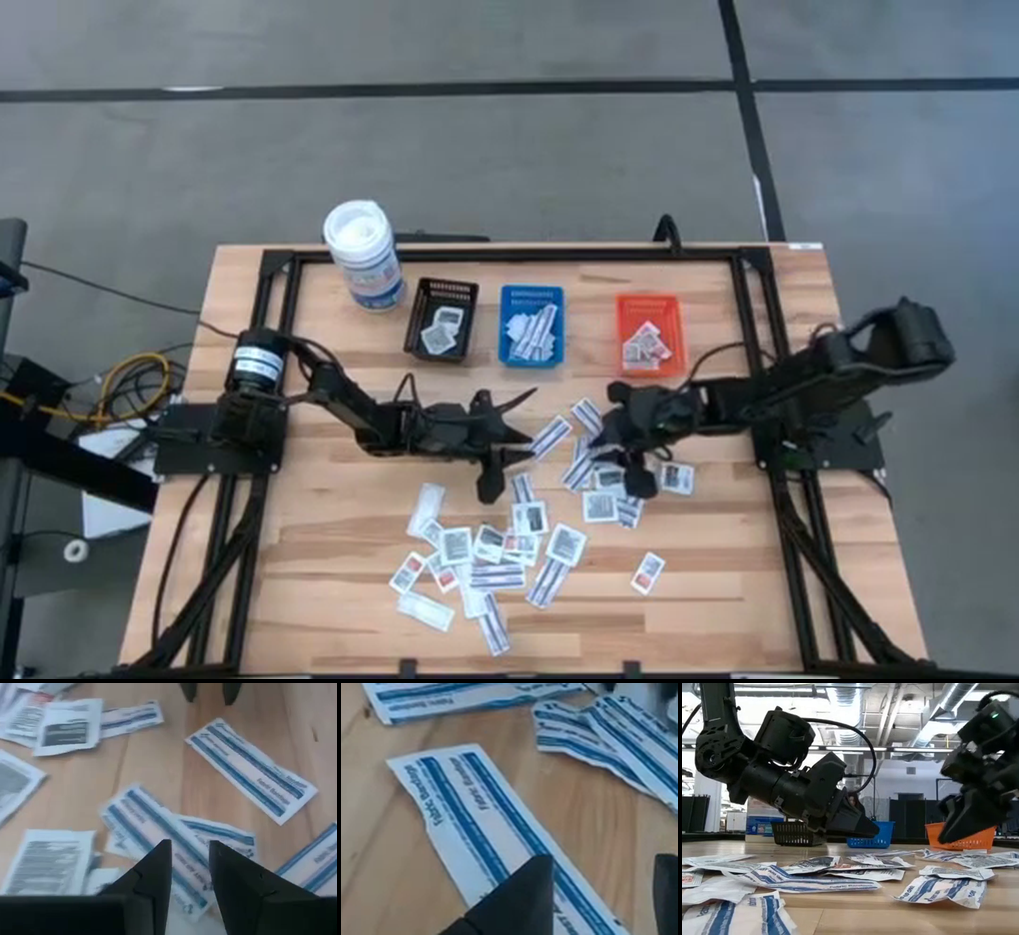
pixel (432, 792) compared to pixel (641, 709), nearer: pixel (432, 792)
depth to pixel (449, 791): 6.4 in
lens-to-long blue-striped packet located at (505, 845) distance: 6.0 in
pixel (343, 788) depth: 6.2 in
pixel (421, 814) observed depth: 6.1 in
sensor-to-pixel (638, 895) distance: 5.7 in
